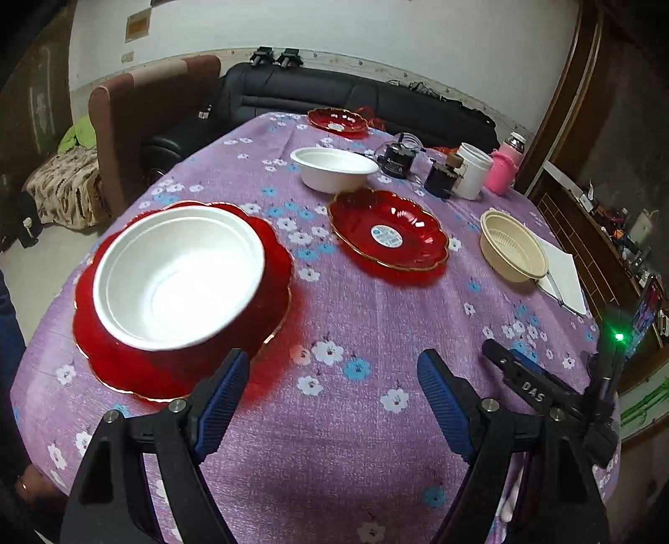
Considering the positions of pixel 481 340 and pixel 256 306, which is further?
pixel 481 340

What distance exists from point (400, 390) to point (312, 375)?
3.07 inches

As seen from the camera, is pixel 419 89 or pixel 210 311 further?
pixel 419 89

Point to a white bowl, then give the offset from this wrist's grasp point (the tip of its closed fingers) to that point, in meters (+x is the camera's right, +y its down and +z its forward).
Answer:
(175, 275), offset (-0.160, -0.041, 0.095)

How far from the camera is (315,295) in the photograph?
25.5 cm

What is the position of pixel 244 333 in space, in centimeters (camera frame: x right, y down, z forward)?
(-6.3, 3.6, 17.0)

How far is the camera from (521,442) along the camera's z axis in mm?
56

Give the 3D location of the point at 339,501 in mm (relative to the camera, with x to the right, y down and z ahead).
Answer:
(4, 159, 136)

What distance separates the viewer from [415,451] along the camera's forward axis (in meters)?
0.171

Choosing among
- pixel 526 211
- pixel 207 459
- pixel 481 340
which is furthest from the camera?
pixel 526 211

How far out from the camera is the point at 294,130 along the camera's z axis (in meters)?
0.541

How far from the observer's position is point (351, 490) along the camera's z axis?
0.144 metres

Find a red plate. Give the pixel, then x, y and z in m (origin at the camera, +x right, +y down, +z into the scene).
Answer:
[125,360], at (-0.169, 0.064, 0.150)

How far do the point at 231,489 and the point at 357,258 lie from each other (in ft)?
0.868

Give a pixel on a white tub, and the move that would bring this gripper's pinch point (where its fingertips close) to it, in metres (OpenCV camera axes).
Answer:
(472, 172), offset (0.288, -0.263, 0.314)

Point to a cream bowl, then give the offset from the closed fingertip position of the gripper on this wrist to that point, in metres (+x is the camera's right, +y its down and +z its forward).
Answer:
(512, 251), offset (0.333, -0.092, 0.263)

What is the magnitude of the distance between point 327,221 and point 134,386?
0.289 metres

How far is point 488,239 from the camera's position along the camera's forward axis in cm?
32.8

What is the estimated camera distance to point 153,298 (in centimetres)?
20.3

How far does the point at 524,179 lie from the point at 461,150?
1.438 meters

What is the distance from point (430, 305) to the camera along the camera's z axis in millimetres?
278
